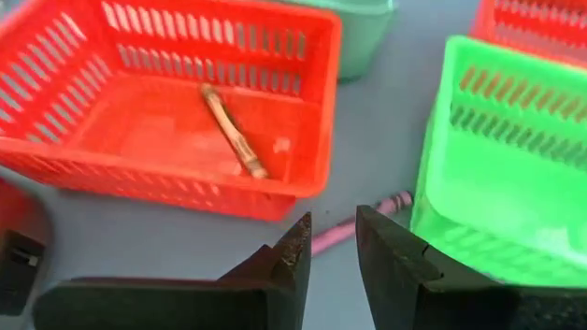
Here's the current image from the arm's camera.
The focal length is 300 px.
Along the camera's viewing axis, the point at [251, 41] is 176 millimeters out.
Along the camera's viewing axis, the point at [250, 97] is 196 millimeters out.
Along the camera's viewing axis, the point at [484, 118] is 177 millimeters out.
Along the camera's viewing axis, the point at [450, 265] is 63 millimeters out.
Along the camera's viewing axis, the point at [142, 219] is 149 millimeters out.
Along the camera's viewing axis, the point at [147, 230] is 146 millimeters out.
